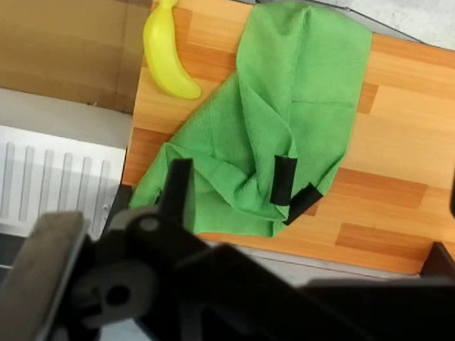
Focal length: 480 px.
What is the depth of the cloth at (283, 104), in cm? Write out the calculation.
True size ≈ 23.7 cm
Edges: (205, 232), (339, 15)
Apparent size = √((339 - 205)² + (232 - 15)²) = 255 px
Depth = focal length · true size / apparent size = 480 · 23.7 / 255 = 44.6 cm
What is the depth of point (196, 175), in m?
0.42
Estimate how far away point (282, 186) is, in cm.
43.3
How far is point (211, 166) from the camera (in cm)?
41.8
